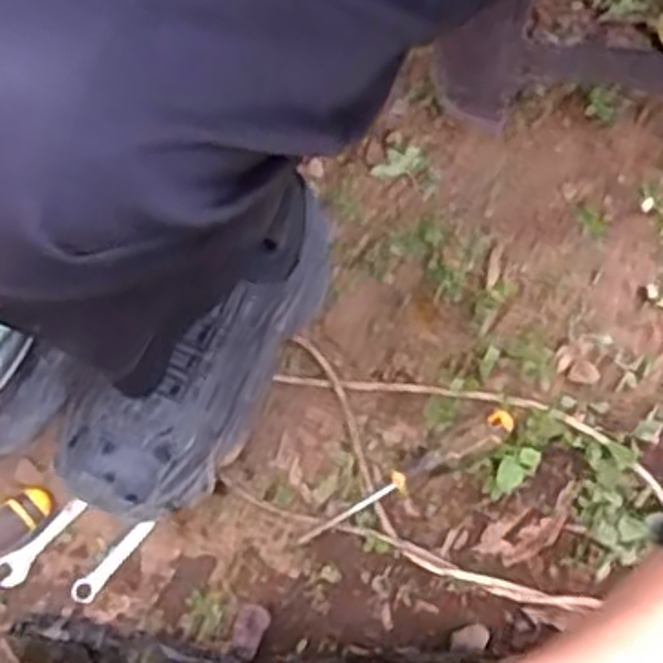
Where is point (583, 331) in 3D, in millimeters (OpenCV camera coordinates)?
(192, 2, 779)

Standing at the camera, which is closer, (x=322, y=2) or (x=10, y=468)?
(x=322, y=2)

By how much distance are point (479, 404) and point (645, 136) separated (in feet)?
0.811

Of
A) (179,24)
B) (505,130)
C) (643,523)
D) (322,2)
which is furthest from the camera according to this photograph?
(505,130)

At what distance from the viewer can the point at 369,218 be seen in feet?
2.711

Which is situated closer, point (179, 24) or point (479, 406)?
point (179, 24)

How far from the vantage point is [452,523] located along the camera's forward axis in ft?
2.450

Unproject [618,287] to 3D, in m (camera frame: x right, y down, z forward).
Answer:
(0.220, -0.031, 0.787)

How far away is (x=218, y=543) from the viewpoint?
30.35 inches

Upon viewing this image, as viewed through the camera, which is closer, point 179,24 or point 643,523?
point 179,24

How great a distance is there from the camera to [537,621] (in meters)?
0.722

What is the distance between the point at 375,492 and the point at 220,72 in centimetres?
47.4

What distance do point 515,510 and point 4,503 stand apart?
38.7 cm

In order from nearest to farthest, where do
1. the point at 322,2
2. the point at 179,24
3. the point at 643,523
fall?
the point at 179,24
the point at 322,2
the point at 643,523

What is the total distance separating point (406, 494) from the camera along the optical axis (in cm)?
74.7

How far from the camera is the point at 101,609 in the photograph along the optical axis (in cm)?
76.1

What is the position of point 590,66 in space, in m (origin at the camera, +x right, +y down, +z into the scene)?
(0.186, -0.185, 0.760)

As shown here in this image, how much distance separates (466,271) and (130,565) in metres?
0.345

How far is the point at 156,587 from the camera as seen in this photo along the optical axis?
76.4 centimetres

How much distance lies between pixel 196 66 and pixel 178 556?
1.702 feet

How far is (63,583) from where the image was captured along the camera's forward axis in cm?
76.8

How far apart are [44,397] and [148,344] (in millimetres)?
166

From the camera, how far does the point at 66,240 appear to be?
327 millimetres
